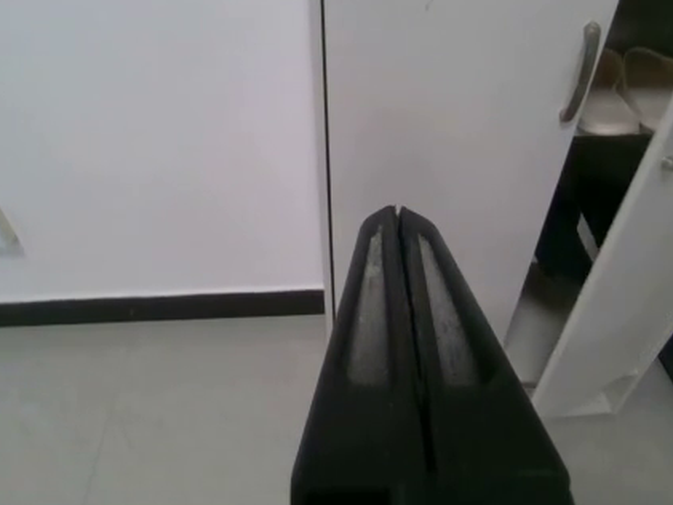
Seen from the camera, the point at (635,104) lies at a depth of 51.8 centimetres.
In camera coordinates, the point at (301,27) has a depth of 60.2 centimetres.
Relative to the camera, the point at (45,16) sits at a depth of 59.3 centimetres.
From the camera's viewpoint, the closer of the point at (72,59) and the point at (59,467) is the point at (72,59).
